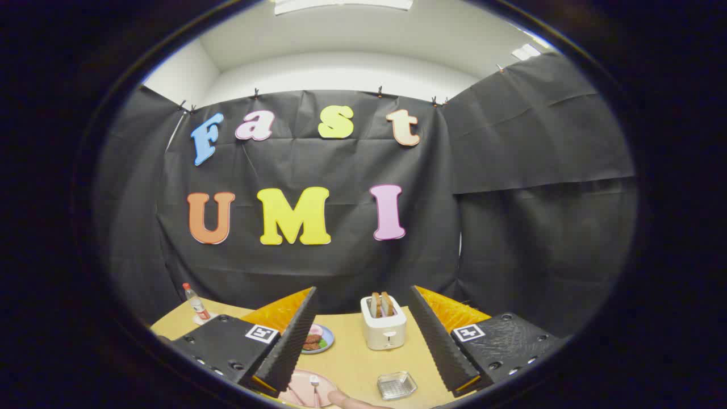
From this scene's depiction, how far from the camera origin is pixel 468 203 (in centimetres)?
82.3

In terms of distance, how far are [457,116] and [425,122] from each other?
0.651 ft

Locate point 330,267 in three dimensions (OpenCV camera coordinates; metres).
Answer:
(-0.173, 0.303, 0.778)

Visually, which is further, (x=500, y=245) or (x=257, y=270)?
(x=257, y=270)

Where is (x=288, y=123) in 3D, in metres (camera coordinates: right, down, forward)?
(-0.400, -0.494, 0.759)

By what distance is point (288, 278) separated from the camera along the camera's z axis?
72.6 centimetres

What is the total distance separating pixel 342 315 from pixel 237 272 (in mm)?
546

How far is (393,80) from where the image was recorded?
86.7 centimetres

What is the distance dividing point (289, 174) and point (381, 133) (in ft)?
1.68

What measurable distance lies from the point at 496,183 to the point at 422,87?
86.5cm

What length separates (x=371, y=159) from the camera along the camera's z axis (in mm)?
846

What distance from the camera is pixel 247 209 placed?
708 mm

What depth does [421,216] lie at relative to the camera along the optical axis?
0.89 meters

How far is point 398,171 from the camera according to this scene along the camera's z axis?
0.87 metres

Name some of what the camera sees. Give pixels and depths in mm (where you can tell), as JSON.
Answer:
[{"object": "clear bottle", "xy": [196, 304]}, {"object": "table", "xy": [352, 352]}, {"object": "white toaster", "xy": [384, 328], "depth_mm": 393}, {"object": "wire holder", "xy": [397, 385]}, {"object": "pink plate", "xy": [304, 382]}, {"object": "white ceiling", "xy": [341, 45]}]

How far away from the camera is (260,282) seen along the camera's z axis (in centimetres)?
68.8

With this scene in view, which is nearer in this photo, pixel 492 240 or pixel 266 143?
pixel 492 240

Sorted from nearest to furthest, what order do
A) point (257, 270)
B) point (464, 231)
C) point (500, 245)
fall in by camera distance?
point (500, 245) → point (257, 270) → point (464, 231)
